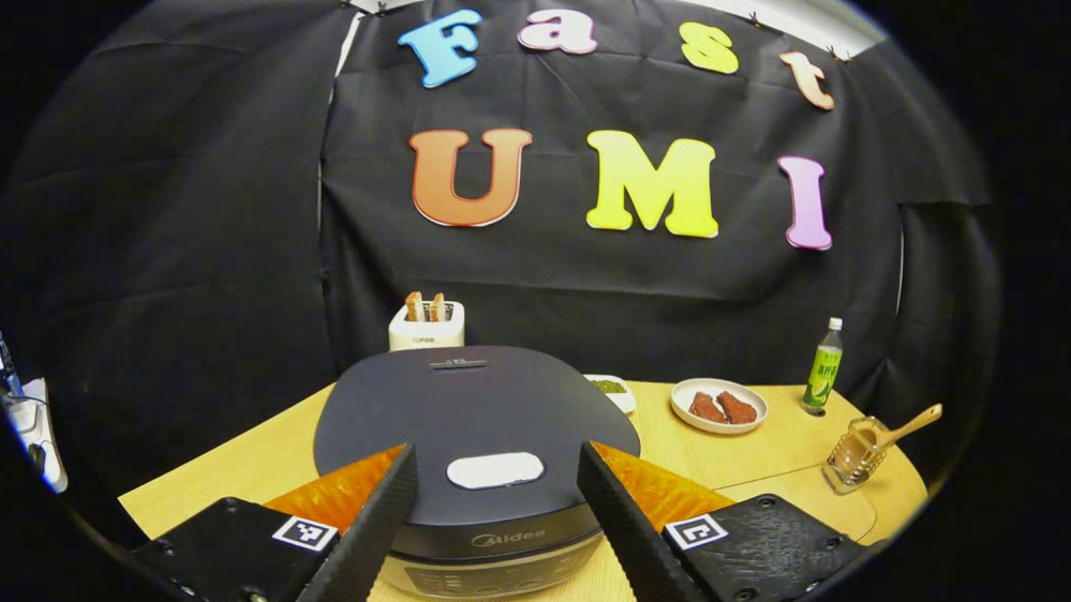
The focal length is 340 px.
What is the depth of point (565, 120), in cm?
71.7
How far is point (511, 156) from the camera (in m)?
0.746
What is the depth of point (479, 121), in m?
0.743
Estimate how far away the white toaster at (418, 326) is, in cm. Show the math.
Actual span ≈ 12.3 cm
Opposite edges: (389, 328), (464, 323)
Apparent span = √((464 - 389)² + (328 - 323)²) = 75 px
Depth = focal length · actual span / apparent span = 340 · 12.3 / 75 = 55.8 cm
